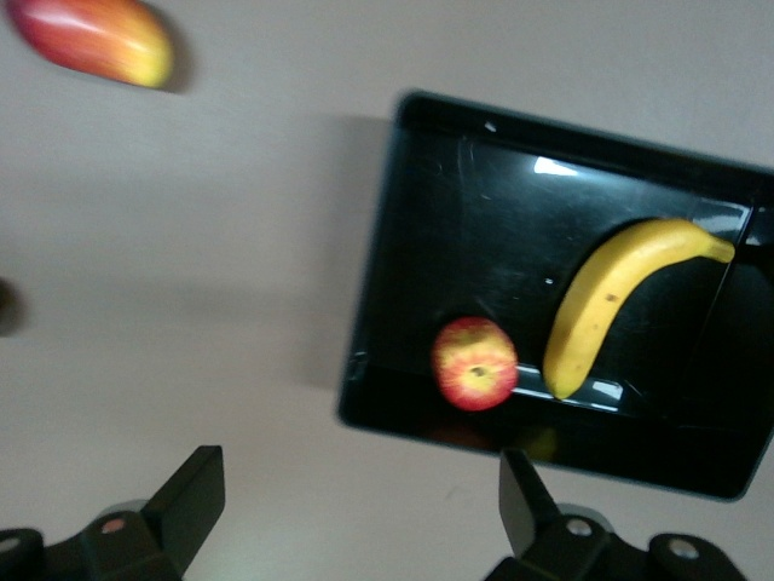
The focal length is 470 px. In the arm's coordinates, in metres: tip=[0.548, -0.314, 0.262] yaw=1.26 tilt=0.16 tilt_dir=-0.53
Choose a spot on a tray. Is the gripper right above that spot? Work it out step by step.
Tray: at (501, 199)
Going straight down, the gripper lands at: (389, 292)
Gap right in the picture ~ 0.098 m
Gap up in the picture ~ 0.082 m
Picture right, in the arm's axes = (cos(yaw), sin(yaw)) = (cos(1.26), sin(1.26)) = (0.306, 0.952)
Picture up, in the arm's axes = (-sin(yaw), cos(yaw)) = (-0.952, 0.306)
Move = gap right * picture right + gap up * picture up = 0.098 * (0.306, 0.952) + 0.082 * (-0.952, 0.306) = (-0.048, 0.118) m
Target = tip + move = (0.548, -0.314) + (-0.048, 0.118) = (0.500, -0.196) m
Length of the move = sqrt((-0.048)**2 + 0.118**2) = 0.127 m
Lined up (within 0.02 m)? 0.127 >= 0.02, so no
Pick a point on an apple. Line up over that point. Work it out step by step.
Apple: at (474, 360)
Going straight down, the gripper lands at: (389, 292)
Gap right in the picture ~ 0.069 m
Gap up in the picture ~ -0.040 m
Picture right, in the arm's axes = (cos(yaw), sin(yaw)) = (cos(1.26), sin(1.26)) = (0.306, 0.952)
Picture up, in the arm's axes = (-sin(yaw), cos(yaw)) = (-0.952, 0.306)
Move = gap right * picture right + gap up * picture up = 0.069 * (0.306, 0.952) + (-0.040) * (-0.952, 0.306) = (0.059, 0.053) m
Target = tip + move = (0.548, -0.314) + (0.059, 0.053) = (0.607, -0.261) m
Length of the move = sqrt(0.059**2 + 0.053**2) = 0.079 m
Already lined up (within 0.02 m)? 0.079 >= 0.02, so no
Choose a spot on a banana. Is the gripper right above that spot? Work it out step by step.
Banana: at (651, 245)
Going straight down, the gripper lands at: (389, 292)
Gap right in the picture ~ 0.210 m
Gap up in the picture ~ 0.046 m
Picture right, in the arm's axes = (cos(yaw), sin(yaw)) = (cos(1.26), sin(1.26)) = (0.306, 0.952)
Picture up, in the arm's axes = (-sin(yaw), cos(yaw)) = (-0.952, 0.306)
Move = gap right * picture right + gap up * picture up = 0.210 * (0.306, 0.952) + 0.046 * (-0.952, 0.306) = (0.020, 0.214) m
Target = tip + move = (0.548, -0.314) + (0.020, 0.214) = (0.568, -0.100) m
Length of the move = sqrt(0.020**2 + 0.214**2) = 0.215 m
Lined up (within 0.02 m)? 0.215 >= 0.02, so no
